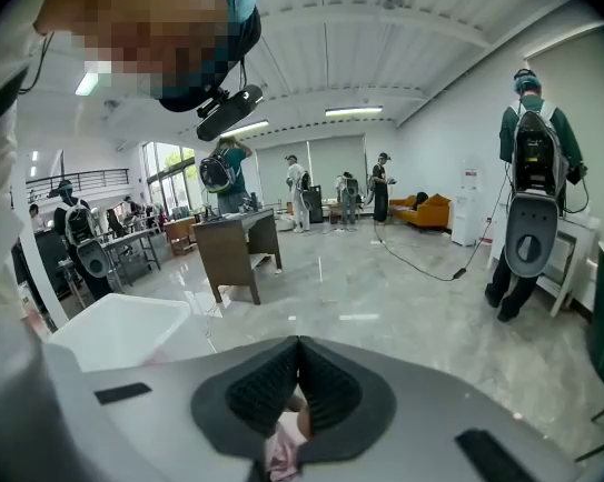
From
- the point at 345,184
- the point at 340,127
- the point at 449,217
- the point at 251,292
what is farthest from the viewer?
the point at 340,127

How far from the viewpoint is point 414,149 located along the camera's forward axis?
12.104 ft

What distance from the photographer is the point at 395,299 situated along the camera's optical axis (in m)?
1.237

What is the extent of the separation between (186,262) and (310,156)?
14.218 ft

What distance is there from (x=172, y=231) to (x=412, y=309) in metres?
4.301

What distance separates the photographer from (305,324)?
110.5 centimetres

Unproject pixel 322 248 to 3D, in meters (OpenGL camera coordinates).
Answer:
(0.324, -0.115, -2.699)

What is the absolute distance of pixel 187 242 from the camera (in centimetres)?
369.9

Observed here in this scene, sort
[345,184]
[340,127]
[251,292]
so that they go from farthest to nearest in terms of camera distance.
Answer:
[340,127]
[345,184]
[251,292]

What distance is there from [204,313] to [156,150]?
275.77 inches

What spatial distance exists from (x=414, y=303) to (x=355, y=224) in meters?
3.173

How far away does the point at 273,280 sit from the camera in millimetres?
1812

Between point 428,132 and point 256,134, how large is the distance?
4.639 meters

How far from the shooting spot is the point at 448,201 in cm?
259.1

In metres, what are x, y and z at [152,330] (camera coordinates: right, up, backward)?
(-0.621, -0.358, -0.498)

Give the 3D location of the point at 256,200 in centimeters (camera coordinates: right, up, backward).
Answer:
(-43.2, 39.1, -156.1)

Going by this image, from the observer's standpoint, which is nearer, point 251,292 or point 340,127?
point 251,292

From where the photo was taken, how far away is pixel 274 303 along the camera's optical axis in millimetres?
1389

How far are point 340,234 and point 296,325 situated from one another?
2510 millimetres

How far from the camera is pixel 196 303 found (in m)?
1.471

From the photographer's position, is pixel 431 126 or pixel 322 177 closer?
pixel 431 126

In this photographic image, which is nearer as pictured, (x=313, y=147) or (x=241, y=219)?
(x=241, y=219)

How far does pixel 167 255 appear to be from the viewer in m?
3.362
